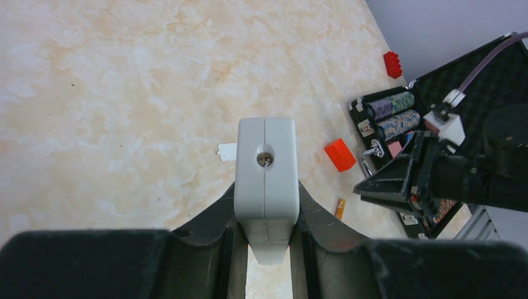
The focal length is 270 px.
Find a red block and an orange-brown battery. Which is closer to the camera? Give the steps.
Red block: at (393, 65), depth ≈ 67.7 cm
Orange-brown battery: at (342, 202), depth ≈ 44.1 cm
Depths: 44.1 < 67.7
Closer to the camera: orange-brown battery
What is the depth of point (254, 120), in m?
0.09
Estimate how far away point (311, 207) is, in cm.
9.8
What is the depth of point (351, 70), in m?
0.60
